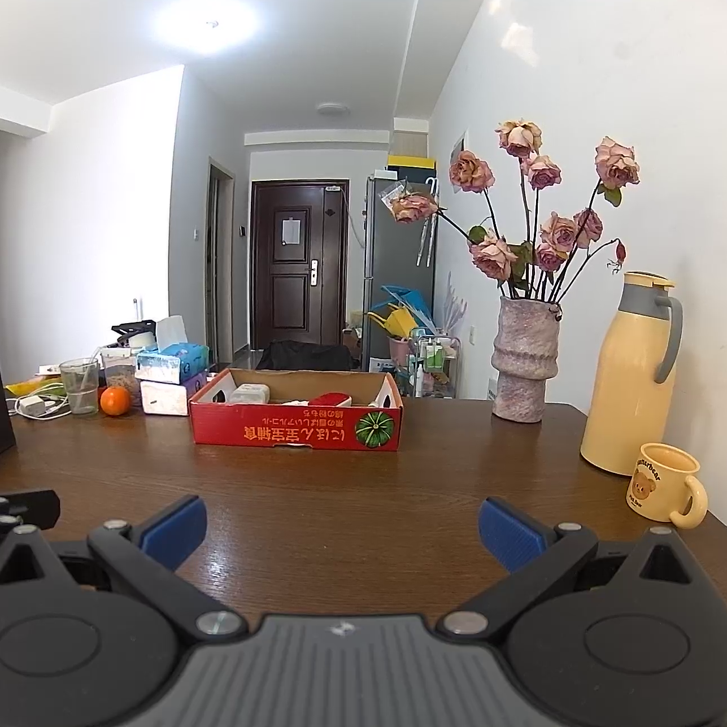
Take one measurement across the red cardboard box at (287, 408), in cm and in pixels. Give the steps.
Real size ≈ 32.8 cm
Edge pixels: (189, 405), (401, 413)
Size in pixels = √((401 − 189)² + (413 − 405)²) = 212 px
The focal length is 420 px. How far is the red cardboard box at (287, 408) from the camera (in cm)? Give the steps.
Depth = focal length × real size ÷ size in pixels = 420 × 32.8 ÷ 212 = 65.0 cm
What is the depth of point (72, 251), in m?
2.73
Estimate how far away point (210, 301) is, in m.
3.95
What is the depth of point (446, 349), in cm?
228.8
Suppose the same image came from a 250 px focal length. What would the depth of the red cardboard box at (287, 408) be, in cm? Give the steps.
Depth = focal length × real size ÷ size in pixels = 250 × 32.8 ÷ 212 = 38.7 cm
